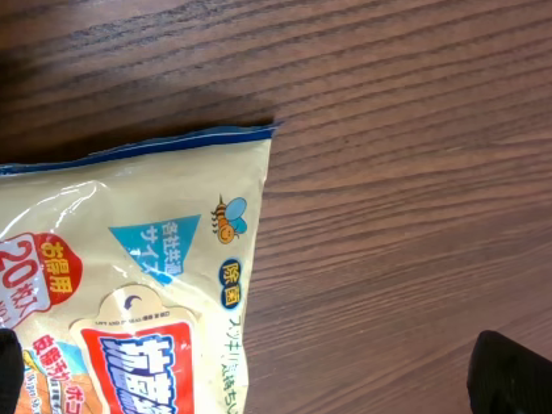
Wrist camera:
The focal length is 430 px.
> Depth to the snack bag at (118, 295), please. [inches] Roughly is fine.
6 inches.
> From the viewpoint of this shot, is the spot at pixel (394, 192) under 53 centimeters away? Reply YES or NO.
YES.
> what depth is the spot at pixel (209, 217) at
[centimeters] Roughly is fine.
16 centimeters.
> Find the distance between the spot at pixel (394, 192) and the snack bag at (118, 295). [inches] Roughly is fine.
6 inches.
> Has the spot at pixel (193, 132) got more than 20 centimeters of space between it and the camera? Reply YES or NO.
NO.
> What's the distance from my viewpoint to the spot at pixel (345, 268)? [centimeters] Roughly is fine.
24 centimeters.
